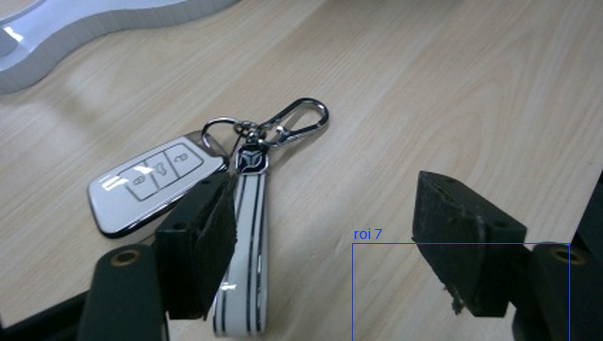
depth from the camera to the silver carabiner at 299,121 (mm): 172
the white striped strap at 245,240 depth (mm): 124
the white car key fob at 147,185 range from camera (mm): 141
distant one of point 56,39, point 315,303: point 56,39
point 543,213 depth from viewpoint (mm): 138
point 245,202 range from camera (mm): 139
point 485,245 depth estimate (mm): 67
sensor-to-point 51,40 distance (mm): 205
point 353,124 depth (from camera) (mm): 169
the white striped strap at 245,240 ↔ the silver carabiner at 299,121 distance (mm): 77
